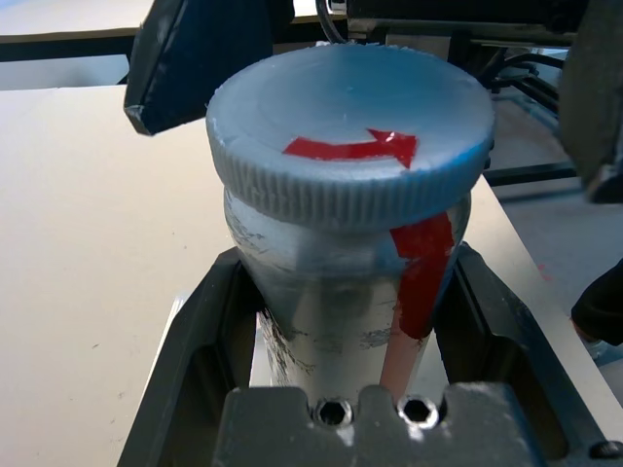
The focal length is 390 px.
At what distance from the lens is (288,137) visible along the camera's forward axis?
74 mm

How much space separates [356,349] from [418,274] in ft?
0.095

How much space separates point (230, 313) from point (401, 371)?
2.24 inches

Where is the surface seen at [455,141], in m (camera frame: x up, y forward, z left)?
(0.017, 0.070, -0.026)

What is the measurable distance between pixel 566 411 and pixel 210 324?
0.238 feet

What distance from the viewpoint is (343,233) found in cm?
7.4

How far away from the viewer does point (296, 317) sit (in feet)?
0.317

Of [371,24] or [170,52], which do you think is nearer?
[170,52]

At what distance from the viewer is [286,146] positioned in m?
0.072

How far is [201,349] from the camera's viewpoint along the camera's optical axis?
8.4 cm

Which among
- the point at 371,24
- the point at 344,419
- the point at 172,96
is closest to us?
the point at 344,419

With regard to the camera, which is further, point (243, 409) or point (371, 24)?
point (371, 24)

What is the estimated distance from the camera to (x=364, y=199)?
0.223 ft

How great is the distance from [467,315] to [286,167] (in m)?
0.056

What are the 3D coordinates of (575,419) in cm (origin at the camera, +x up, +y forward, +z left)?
(-3.2, 6.7, -4.6)

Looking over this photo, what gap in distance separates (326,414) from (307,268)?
2.9cm

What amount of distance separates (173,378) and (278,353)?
0.047 metres

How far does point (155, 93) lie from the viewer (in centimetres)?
9.0

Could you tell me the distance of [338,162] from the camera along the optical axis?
2.68 inches

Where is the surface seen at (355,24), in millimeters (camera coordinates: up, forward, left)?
(76, 137, -16)

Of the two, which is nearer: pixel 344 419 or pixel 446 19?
pixel 344 419

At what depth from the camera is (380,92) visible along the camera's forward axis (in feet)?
0.268

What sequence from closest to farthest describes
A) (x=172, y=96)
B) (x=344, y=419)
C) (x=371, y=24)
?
(x=344, y=419) < (x=172, y=96) < (x=371, y=24)
